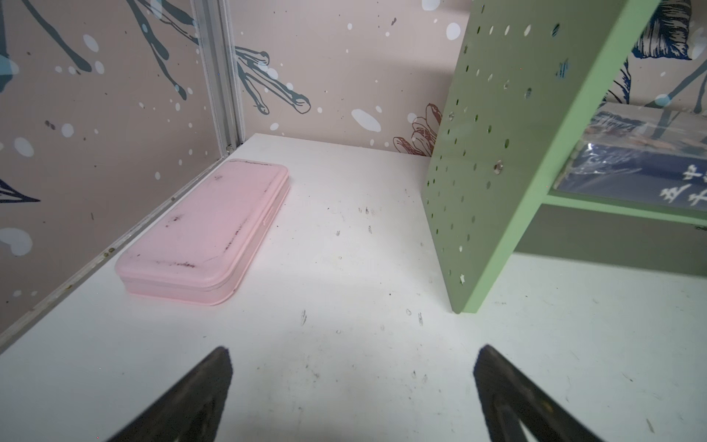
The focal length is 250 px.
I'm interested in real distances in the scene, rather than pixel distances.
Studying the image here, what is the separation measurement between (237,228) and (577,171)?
0.251 m

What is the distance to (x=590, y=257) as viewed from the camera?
0.306m

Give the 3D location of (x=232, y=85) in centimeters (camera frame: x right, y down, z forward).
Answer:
(-22.7, -23.1, 47.2)

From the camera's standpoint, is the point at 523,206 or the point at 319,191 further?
the point at 319,191

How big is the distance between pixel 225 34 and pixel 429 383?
547mm

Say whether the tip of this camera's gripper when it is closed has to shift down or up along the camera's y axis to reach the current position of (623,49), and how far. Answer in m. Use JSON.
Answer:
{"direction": "up", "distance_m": 0.116}

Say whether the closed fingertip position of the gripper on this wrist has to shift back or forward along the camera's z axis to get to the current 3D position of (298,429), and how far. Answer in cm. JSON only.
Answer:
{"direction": "forward", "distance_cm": 5.4}

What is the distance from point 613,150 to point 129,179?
456 millimetres

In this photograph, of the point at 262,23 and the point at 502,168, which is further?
the point at 262,23

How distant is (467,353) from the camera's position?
19.5 cm

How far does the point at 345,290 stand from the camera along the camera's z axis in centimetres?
22.9

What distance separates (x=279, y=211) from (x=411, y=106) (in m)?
0.331

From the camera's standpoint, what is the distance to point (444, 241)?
0.261 metres

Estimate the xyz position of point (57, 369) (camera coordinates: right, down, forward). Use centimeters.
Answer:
(-18.8, 9.2, 15.8)

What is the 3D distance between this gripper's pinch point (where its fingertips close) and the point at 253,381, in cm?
10.9

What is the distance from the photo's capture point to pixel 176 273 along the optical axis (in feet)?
0.626

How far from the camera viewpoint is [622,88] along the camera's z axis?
1.463ft

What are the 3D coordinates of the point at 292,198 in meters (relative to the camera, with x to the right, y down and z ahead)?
(-0.080, -0.021, 0.337)

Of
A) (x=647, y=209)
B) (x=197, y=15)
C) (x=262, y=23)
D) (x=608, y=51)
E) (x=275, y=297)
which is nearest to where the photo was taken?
(x=608, y=51)

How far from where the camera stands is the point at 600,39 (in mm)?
107

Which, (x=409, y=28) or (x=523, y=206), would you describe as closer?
(x=523, y=206)

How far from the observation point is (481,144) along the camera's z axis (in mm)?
201

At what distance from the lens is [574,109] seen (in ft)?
0.388

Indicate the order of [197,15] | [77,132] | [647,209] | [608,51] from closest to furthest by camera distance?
1. [608,51]
2. [647,209]
3. [77,132]
4. [197,15]

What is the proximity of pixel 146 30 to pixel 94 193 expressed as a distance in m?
0.201

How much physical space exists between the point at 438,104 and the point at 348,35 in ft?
0.665

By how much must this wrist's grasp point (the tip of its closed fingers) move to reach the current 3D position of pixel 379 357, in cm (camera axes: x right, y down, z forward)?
(2.1, 4.8, 9.2)
